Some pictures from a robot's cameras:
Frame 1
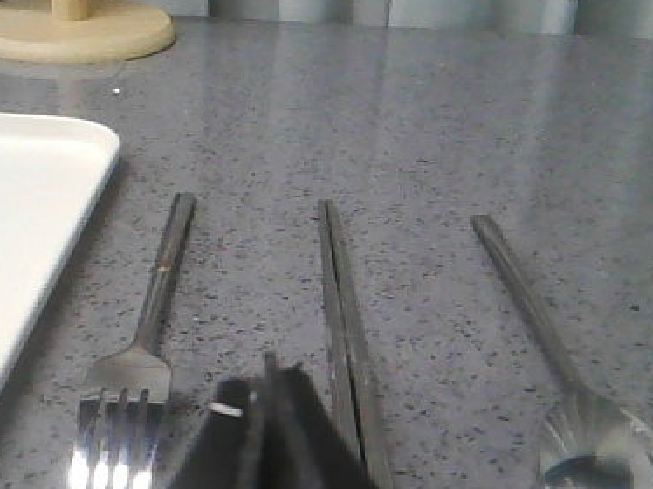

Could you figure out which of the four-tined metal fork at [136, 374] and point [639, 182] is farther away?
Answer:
Point [639, 182] is the farther one.
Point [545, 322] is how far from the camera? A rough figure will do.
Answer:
Roughly 12 inches from the viewpoint.
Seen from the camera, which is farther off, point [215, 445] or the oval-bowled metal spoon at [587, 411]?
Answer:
The oval-bowled metal spoon at [587, 411] sits farther back.
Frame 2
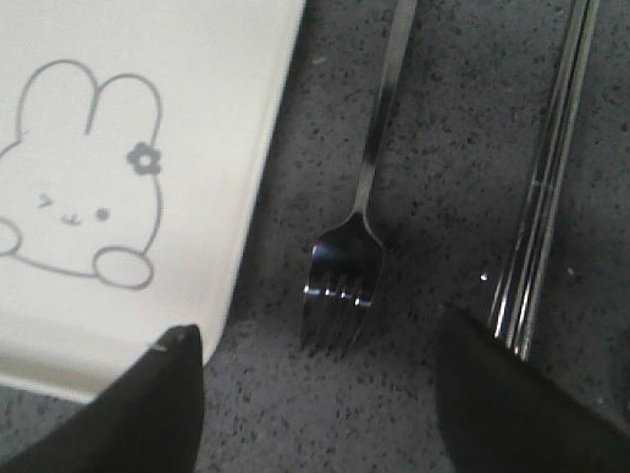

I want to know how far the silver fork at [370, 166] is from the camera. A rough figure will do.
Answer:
It's about 8 inches away.
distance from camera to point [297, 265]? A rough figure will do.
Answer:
Close to 9 inches.
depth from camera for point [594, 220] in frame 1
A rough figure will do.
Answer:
The depth is 15 inches.
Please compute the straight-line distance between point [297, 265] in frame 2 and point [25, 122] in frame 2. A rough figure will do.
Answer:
Around 4 inches.
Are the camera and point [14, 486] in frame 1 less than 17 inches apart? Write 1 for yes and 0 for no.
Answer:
1
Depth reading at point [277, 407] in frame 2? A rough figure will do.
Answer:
9 inches or so.
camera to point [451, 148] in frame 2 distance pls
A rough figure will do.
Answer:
Roughly 8 inches from the viewpoint.
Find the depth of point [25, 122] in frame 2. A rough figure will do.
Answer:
Around 8 inches.
